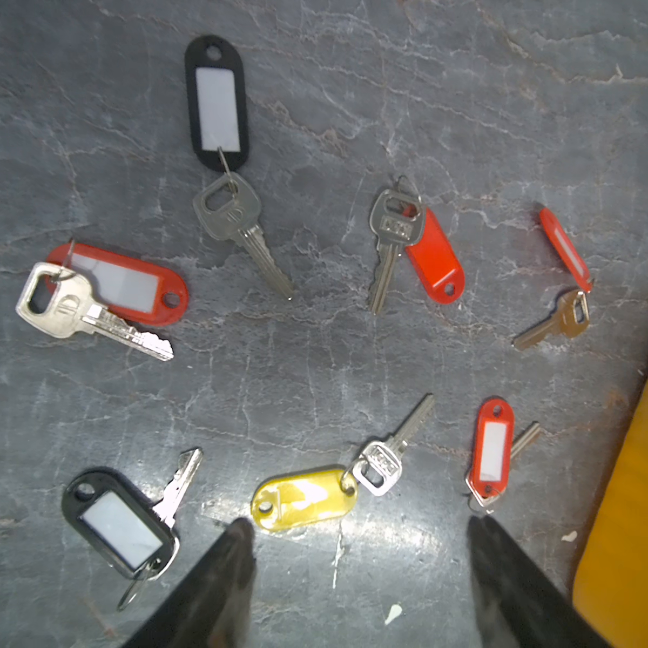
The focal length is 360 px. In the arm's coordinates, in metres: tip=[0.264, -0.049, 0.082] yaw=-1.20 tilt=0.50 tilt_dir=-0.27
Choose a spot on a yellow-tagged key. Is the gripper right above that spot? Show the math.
Yellow-tagged key: at (303, 499)
Spot straight below the gripper: (309, 431)
Offset right in the image ≈ -0.003 m
Offset up in the image ≈ -0.029 m
Image right, in the arm's axes = (cos(yaw), sin(yaw)) = (cos(-1.20), sin(-1.20)) = (0.362, -0.932)
Image up, in the arm's axes = (-sin(yaw), cos(yaw)) = (0.932, 0.362)
Move = offset right · image right + offset up · image up = -0.003 · (0.362, -0.932) + (-0.029) · (0.932, 0.362) = (-0.028, -0.008) m
New position = tip + move = (0.264, -0.049) + (-0.028, -0.008) = (0.236, -0.057) m
Length of the move = √((-0.028)² + (-0.008)²) = 0.029 m
Lined up (within 0.02 m)? 0.029 ≥ 0.02, so no
